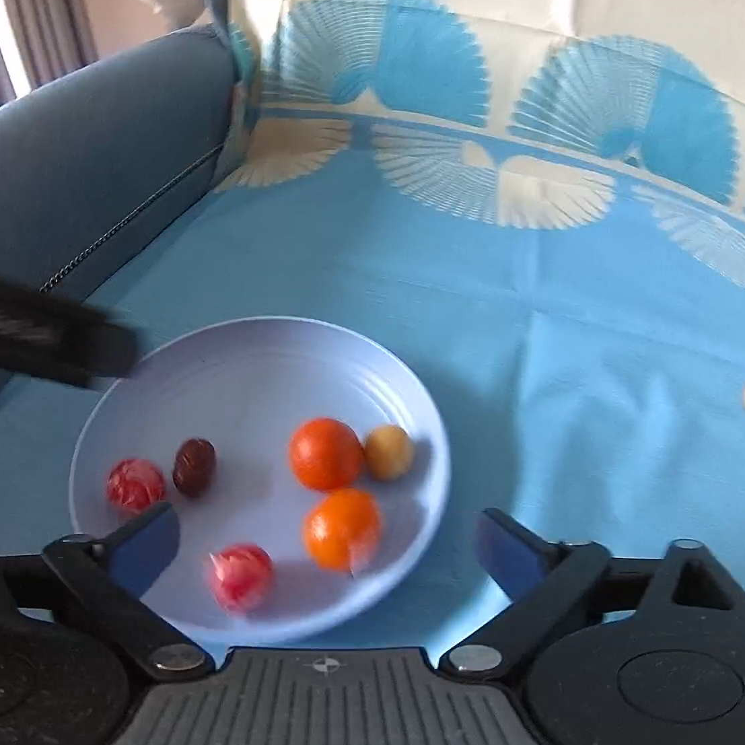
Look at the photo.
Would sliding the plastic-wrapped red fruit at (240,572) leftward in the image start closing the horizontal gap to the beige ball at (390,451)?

No

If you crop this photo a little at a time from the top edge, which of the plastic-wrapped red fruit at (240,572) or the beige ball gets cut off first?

The beige ball

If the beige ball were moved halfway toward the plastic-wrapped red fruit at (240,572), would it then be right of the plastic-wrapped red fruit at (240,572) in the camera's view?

Yes

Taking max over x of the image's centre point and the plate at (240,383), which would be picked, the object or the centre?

The centre

